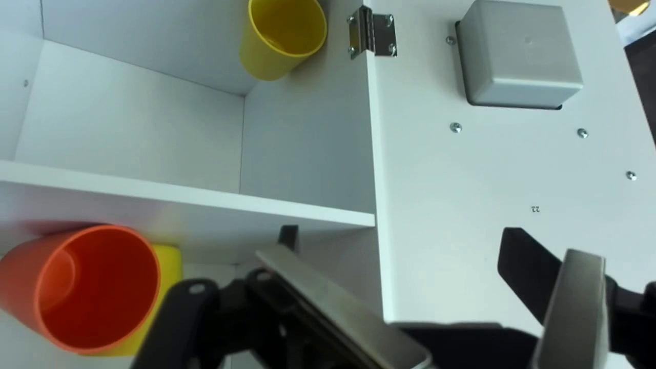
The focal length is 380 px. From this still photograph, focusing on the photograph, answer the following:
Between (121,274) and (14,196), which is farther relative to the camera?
(121,274)

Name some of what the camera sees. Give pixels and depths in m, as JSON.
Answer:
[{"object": "hinge", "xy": [372, 34], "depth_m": 0.320}]

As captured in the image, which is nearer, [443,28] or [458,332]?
[458,332]

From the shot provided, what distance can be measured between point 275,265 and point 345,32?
0.924ft

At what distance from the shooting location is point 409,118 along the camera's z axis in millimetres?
304

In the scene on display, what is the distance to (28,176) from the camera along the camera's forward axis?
16.2cm

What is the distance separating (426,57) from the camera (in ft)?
1.071

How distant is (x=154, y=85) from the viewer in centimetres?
48.5

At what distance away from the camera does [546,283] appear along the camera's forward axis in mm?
130

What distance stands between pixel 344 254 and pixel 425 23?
8.58 inches

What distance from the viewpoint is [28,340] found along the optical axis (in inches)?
13.81

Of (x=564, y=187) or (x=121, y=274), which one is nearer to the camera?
(x=121, y=274)

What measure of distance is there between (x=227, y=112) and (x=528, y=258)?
469 mm

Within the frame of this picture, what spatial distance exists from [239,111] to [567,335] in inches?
20.30

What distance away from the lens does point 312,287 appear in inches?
3.90

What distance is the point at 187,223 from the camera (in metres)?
0.244

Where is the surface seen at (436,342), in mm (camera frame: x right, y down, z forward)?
(25, 36, 86)

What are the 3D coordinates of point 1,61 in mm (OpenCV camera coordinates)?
(-280, -107, 321)
